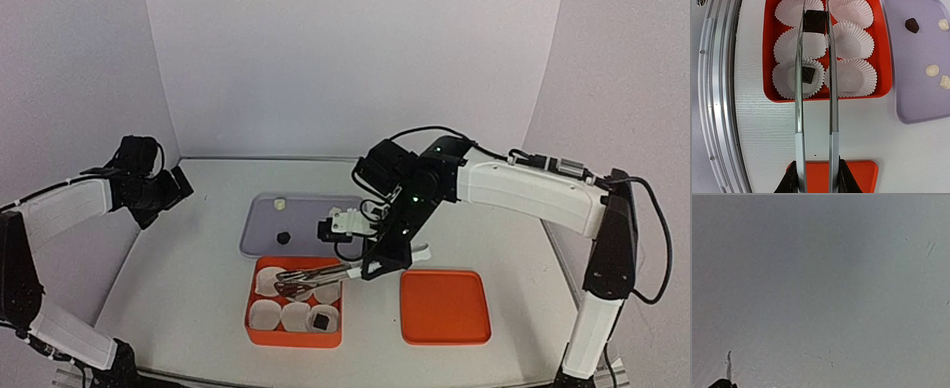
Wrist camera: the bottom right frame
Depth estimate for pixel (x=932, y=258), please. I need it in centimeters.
Estimated at 26.9cm.
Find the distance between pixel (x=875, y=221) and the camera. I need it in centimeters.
Approximately 26.1cm.
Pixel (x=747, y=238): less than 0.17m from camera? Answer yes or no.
No.
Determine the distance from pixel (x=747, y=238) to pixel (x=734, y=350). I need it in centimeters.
Close to 7.9cm.
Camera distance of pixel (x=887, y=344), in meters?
I'd say 0.258m.
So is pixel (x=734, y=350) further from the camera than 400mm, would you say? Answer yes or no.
No.
